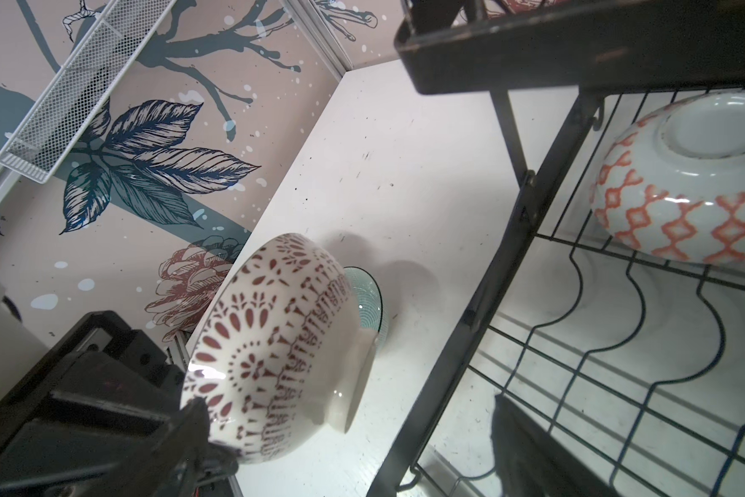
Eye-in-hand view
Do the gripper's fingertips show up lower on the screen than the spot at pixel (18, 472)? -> no
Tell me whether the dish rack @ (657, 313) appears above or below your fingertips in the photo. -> above
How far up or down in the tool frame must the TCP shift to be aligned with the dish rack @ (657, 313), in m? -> down: 0.040
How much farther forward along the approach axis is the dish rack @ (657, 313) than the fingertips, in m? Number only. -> 0.101
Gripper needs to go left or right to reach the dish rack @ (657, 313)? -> right
